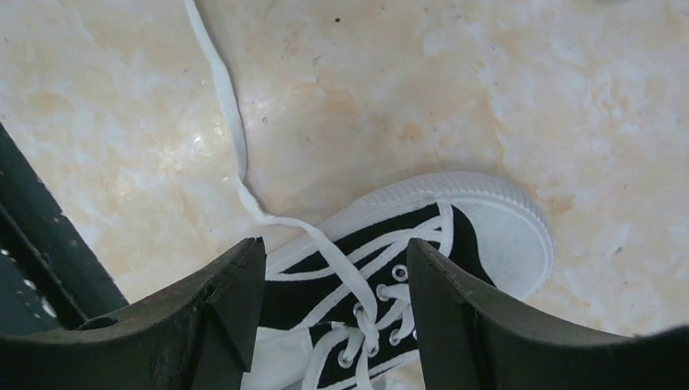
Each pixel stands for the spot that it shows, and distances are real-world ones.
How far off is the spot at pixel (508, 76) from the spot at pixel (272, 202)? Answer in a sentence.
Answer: As the crow flies, the spot at pixel (272, 202) to the spot at pixel (508, 76) is 16.6 centimeters.
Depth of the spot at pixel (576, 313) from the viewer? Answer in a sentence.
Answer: The distance from the camera to the spot at pixel (576, 313) is 28.0 centimeters.
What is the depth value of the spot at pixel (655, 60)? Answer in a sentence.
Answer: The distance between the lens and the spot at pixel (655, 60) is 25.2 centimeters.
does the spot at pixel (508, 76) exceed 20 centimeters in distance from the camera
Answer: Yes.
